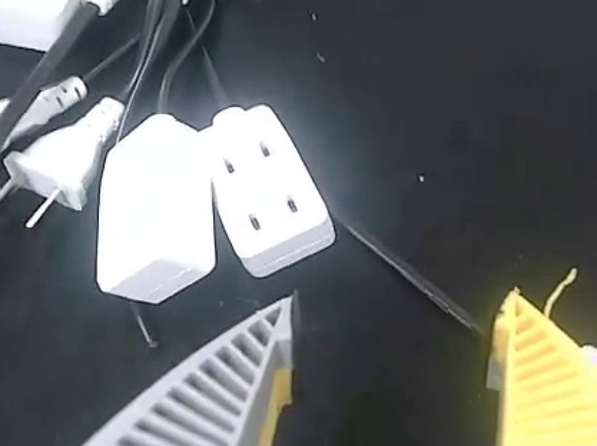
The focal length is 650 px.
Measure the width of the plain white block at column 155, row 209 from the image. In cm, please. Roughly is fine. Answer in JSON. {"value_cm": 3}
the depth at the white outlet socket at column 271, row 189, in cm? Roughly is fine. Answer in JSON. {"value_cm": 20}
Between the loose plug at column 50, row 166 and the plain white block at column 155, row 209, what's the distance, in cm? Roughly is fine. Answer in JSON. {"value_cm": 4}
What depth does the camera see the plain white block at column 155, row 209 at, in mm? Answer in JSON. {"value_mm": 185}
